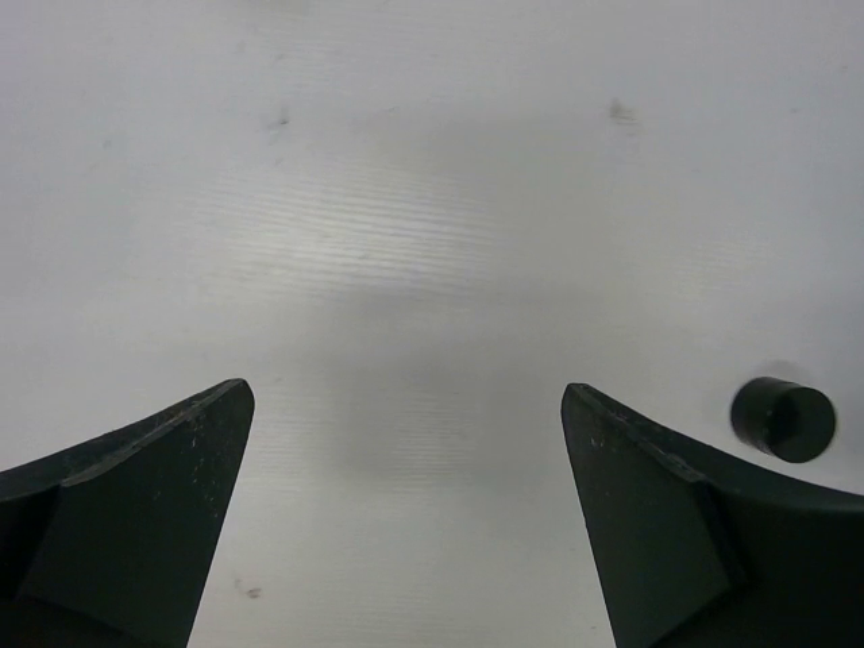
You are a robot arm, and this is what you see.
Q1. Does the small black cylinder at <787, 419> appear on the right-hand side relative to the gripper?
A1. yes

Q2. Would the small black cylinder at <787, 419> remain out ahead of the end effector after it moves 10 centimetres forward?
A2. no

